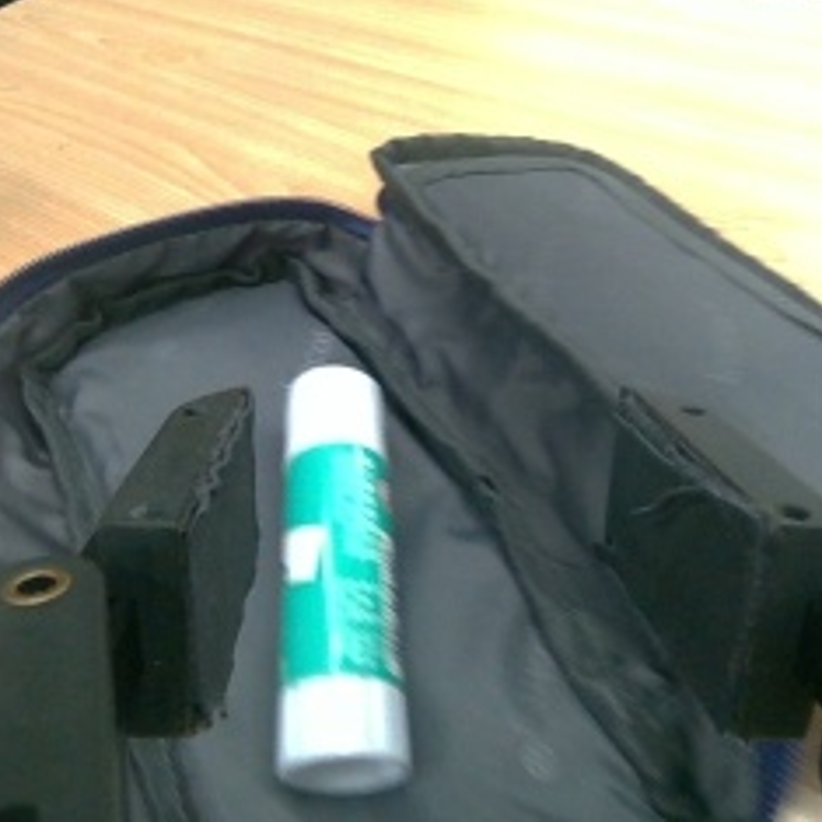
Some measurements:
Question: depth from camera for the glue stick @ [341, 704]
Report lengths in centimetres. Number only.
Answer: 14.2

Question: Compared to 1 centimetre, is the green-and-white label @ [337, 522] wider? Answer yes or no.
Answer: yes

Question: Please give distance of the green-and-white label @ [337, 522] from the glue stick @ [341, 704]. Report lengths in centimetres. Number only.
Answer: 3.9

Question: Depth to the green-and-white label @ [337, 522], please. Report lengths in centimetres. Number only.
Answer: 16.7

